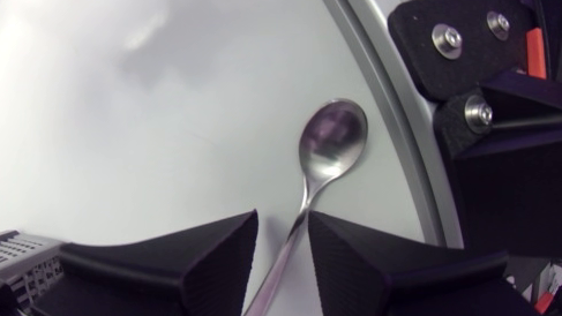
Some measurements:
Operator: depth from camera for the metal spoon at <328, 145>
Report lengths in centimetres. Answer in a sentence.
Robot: Its depth is about 11.2 centimeters.
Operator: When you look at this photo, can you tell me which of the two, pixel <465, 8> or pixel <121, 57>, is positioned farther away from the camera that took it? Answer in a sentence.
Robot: Pixel <121, 57> is deeper.
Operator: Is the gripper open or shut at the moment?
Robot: Slightly open
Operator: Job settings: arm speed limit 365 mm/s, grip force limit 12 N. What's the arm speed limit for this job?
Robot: 365 mm/s
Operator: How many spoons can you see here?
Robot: There is one spoon.
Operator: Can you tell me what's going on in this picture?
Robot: A shiny metal spoon lies on a pale, smooth surface with a curved grey rim, seen from above between two black gripper fingers.
